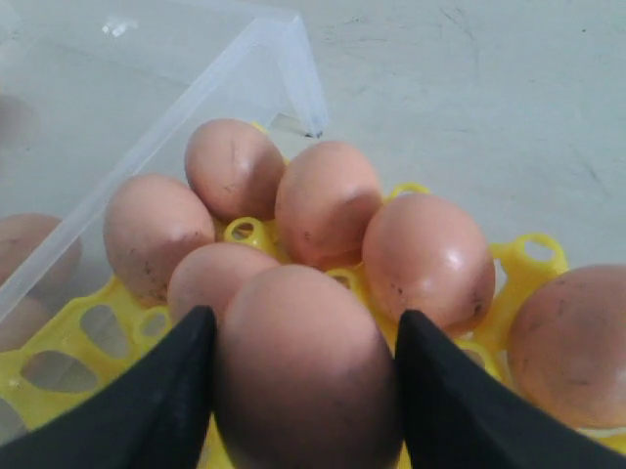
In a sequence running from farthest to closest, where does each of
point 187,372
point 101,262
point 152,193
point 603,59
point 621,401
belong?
point 603,59 > point 101,262 > point 152,193 > point 621,401 > point 187,372

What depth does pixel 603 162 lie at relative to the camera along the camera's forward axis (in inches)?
9.01

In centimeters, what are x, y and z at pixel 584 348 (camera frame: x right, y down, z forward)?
(6.8, 3.3, 12.1)

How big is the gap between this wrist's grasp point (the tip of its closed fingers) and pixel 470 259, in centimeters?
5.8

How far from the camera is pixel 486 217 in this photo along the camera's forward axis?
0.23 meters

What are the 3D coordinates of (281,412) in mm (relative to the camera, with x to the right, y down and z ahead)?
(-6, 37, 90)

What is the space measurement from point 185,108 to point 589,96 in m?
0.21

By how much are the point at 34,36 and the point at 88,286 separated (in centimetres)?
33.1

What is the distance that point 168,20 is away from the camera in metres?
0.30

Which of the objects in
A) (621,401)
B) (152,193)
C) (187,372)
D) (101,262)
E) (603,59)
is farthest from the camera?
(603,59)

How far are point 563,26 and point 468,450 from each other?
0.967ft

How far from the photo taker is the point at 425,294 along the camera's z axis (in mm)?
145

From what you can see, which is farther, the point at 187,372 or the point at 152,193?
the point at 152,193

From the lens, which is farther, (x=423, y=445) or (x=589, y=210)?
(x=589, y=210)

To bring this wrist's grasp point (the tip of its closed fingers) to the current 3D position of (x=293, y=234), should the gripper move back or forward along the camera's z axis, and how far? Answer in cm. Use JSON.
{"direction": "forward", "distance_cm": 5.8}

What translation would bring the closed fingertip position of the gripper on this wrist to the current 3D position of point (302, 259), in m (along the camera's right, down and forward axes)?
(-0.003, -0.015, 0.062)

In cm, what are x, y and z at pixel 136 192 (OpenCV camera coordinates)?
(-6.7, -0.8, 18.6)

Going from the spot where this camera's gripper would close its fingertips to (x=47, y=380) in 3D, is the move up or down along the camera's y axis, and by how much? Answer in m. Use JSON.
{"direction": "down", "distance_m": 0.037}

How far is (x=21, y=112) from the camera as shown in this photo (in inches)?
14.48

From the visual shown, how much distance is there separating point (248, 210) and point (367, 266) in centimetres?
6.6

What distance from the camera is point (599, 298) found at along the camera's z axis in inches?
4.87

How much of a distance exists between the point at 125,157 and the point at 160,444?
15.6 centimetres

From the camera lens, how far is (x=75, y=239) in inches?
7.88

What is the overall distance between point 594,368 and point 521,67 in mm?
209

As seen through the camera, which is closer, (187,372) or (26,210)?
(187,372)

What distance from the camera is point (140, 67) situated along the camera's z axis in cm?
36.9

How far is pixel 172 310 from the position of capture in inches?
6.27
